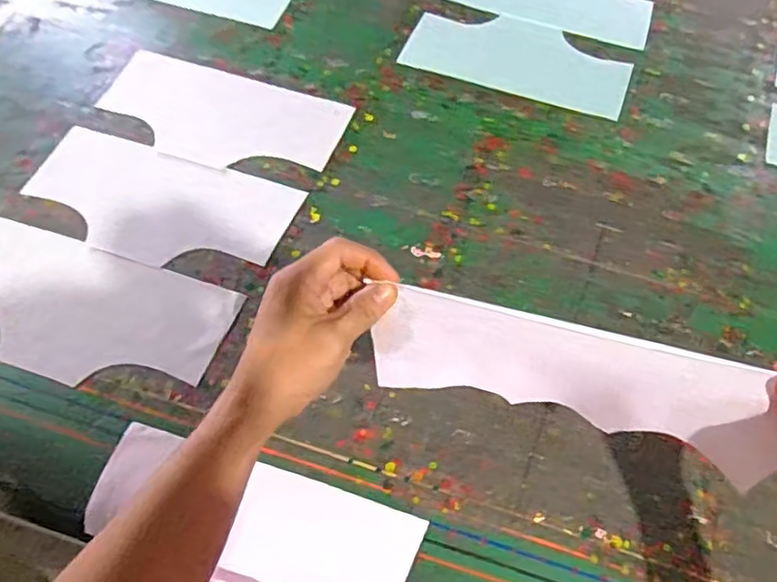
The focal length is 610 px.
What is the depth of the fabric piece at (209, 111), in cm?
78.0
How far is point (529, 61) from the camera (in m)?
0.846
